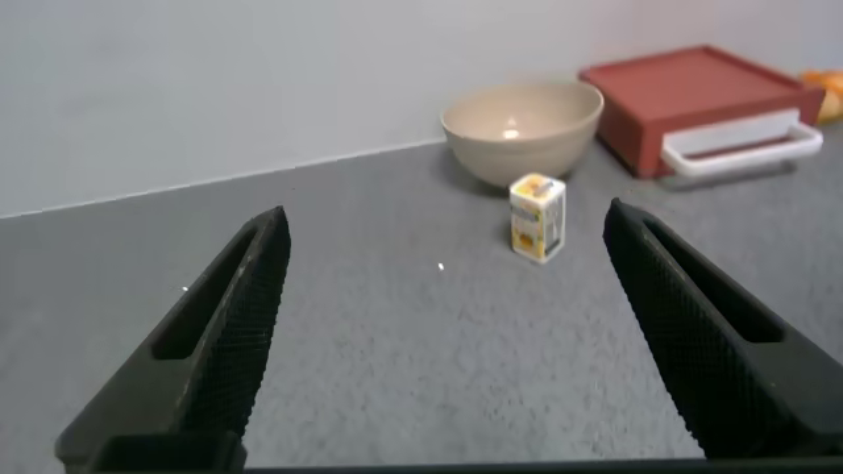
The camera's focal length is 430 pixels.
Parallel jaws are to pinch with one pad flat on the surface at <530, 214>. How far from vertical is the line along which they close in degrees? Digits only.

89

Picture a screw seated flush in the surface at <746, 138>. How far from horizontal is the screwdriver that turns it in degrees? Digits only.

2

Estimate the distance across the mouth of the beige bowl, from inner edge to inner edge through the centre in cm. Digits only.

19

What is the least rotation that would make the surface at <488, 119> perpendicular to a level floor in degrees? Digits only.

33

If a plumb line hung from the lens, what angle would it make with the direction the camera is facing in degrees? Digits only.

54

